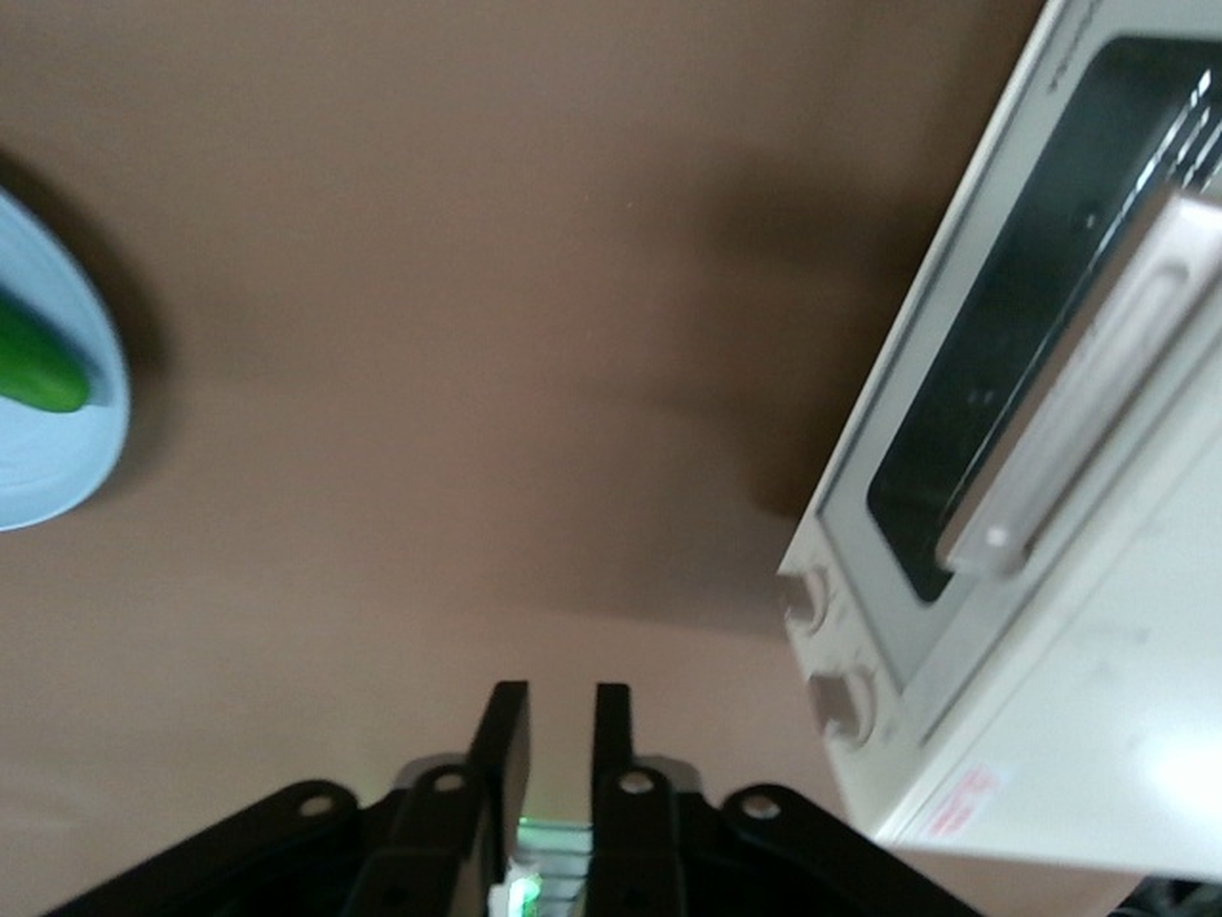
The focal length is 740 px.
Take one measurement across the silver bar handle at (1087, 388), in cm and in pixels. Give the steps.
True span ≈ 2.7 cm
Opposite edges: (1047, 363), (1122, 409)
Apparent span = √((1122 - 1047)² + (409 - 363)²) = 88 px
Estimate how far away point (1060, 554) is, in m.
0.241
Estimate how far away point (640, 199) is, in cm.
36.5
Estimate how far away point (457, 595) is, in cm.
49.6
